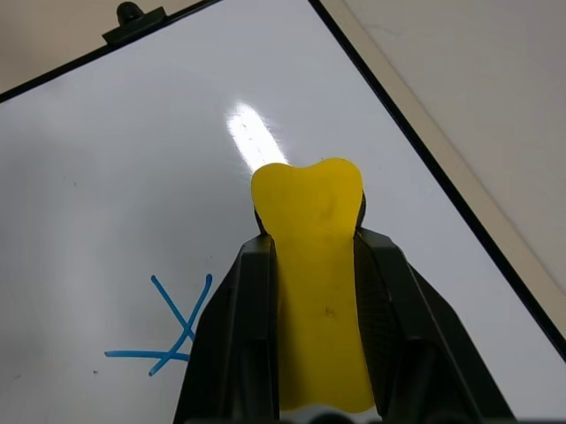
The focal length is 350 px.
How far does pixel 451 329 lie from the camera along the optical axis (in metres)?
0.063

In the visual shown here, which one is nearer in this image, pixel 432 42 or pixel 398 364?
pixel 398 364

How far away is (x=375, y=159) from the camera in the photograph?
14.7 cm

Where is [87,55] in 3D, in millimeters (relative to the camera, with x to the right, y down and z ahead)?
(-95, -78, 171)

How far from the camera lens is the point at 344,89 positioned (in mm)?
156

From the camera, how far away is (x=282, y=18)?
16.7cm

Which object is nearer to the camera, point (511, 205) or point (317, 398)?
point (317, 398)

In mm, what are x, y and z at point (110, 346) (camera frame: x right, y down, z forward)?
(-64, 51, 132)

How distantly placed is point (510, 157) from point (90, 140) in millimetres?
185

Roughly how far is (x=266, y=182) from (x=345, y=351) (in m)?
0.049

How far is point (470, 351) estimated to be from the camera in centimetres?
6.1

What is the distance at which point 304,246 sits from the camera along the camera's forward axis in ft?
0.301

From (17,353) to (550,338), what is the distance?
0.200 metres

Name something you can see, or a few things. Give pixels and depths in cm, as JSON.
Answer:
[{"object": "crossed drawing", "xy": [187, 328], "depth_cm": 13.2}, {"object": "eraser", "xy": [314, 264], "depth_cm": 9.0}]

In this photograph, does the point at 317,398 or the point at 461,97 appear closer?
the point at 317,398

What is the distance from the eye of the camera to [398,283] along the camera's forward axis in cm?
7.0

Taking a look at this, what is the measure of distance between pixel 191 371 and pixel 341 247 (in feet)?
0.157

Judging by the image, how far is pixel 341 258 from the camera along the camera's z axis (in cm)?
9.0
